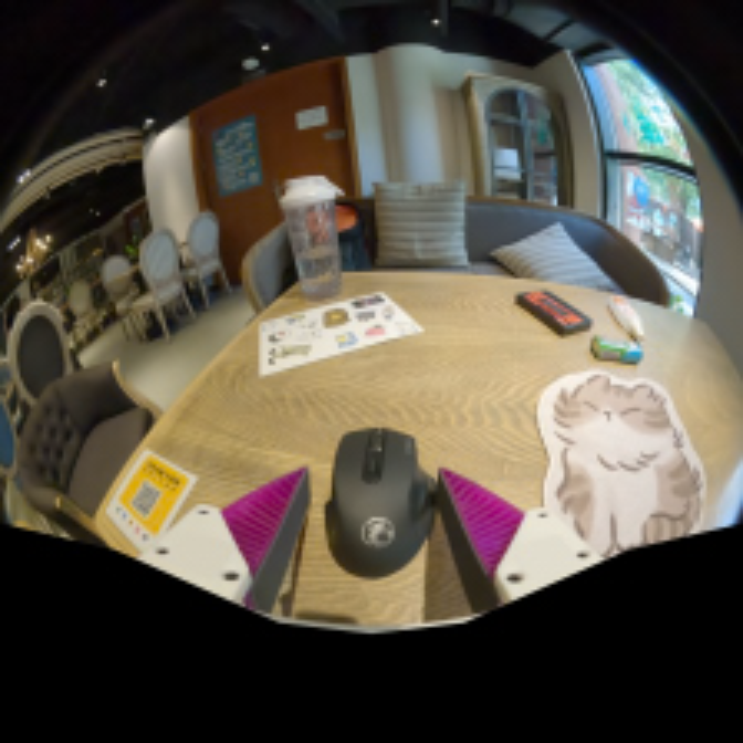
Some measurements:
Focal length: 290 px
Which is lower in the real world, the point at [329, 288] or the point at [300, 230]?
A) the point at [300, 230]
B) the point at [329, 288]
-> B
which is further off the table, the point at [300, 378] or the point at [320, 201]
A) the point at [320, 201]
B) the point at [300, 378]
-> A
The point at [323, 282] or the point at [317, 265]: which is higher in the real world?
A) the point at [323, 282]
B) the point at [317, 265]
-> B
